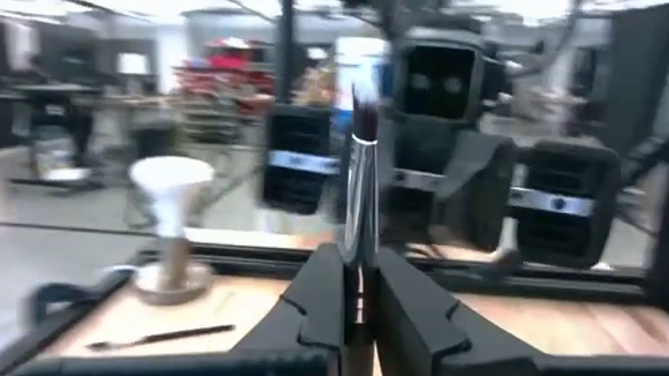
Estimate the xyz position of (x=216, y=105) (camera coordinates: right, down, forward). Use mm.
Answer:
(-1314, -911, 4800)

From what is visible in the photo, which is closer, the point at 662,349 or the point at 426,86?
the point at 426,86

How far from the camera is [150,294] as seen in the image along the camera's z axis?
550mm

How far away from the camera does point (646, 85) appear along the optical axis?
319.5cm

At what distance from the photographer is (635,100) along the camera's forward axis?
325.5 centimetres

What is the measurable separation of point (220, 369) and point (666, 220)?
0.681 metres

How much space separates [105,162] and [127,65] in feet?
3.688

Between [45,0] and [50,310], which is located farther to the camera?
[45,0]

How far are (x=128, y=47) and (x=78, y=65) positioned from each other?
826 mm

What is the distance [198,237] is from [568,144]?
62.6 centimetres

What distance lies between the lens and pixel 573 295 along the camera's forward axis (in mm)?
596

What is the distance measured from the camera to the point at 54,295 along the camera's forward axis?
51.0 cm

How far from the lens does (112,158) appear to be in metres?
4.234

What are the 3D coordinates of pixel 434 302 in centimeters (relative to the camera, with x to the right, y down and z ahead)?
(1.7, 2.0, 7.6)

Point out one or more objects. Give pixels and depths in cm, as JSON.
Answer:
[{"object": "thin dark makeup brush", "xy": [359, 173], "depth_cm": 10.5}]

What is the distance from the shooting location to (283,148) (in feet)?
0.819

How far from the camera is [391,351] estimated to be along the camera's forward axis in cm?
8.2

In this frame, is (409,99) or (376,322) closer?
(376,322)
